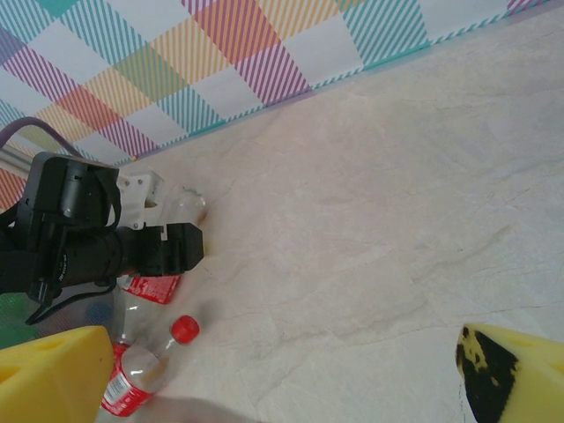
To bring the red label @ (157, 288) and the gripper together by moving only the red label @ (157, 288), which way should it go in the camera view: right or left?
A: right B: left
A
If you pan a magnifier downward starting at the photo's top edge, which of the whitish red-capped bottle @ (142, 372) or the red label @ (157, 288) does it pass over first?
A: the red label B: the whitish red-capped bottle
A
